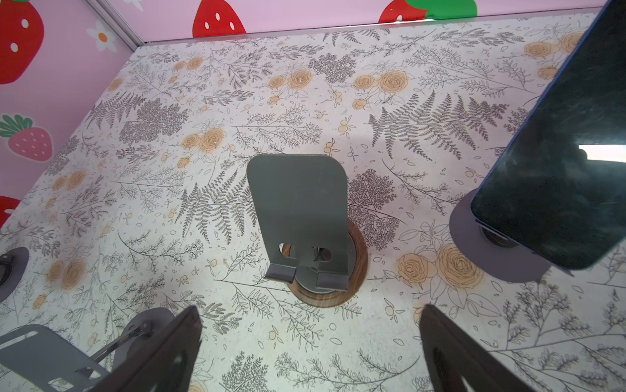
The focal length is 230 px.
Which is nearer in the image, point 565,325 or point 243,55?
point 565,325

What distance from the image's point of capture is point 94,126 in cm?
46.6

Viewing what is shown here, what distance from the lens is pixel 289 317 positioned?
0.232 m

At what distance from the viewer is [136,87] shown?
1.593 ft

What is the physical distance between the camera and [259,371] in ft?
0.721

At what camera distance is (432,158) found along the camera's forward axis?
262 mm

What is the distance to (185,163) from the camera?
356 millimetres

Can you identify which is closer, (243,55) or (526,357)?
(526,357)

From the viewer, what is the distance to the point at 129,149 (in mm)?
405

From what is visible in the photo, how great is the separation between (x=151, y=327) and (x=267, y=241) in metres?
0.202

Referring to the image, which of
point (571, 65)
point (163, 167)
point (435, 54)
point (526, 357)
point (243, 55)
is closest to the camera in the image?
point (571, 65)

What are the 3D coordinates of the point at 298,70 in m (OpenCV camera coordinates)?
(-0.025, -0.199, 0.379)

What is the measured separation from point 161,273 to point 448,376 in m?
0.320

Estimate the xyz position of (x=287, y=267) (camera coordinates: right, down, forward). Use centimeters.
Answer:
(-2.2, 5.6, 19.2)

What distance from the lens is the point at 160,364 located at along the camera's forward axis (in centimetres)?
7.1

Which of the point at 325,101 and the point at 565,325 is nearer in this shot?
the point at 565,325

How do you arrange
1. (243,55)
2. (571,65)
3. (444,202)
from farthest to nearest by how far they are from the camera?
1. (243,55)
2. (444,202)
3. (571,65)

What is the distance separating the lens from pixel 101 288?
11.87 inches

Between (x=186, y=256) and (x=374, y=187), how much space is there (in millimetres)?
250

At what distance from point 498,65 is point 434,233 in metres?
0.233

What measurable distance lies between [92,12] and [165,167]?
49.7 cm

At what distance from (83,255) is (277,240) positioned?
35.1 cm

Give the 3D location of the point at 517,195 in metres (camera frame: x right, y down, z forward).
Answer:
(0.138, -0.001, 0.154)
